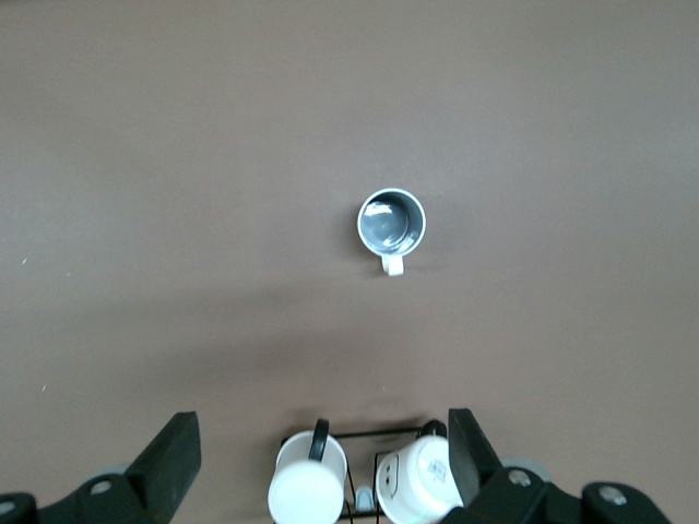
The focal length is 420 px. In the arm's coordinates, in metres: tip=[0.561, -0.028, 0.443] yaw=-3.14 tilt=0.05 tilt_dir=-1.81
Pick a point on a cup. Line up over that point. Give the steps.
Cup: at (307, 488)
Going straight down, the gripper lands at: (338, 284)
Offset right in the image ≈ -0.036 m
Offset up in the image ≈ -0.211 m
Image right, in the arm's axes = (cos(yaw), sin(yaw)) = (cos(-3.14), sin(-3.14)) = (-1.000, -0.002)
Image up, in the arm's axes = (-sin(yaw), cos(yaw)) = (0.002, -1.000)
Move = offset right * image right + offset up * image up = -0.036 * (-1.000, -0.002) + (-0.211) * (0.002, -1.000) = (0.036, 0.211) m
New position = tip + move = (0.561, -0.028) + (0.036, 0.211) = (0.597, 0.183) m
Distance to move = sqrt(0.036^2 + 0.211^2) = 0.214 m
Already lined up (within 0.02 m)? 0.214 >= 0.02, so no
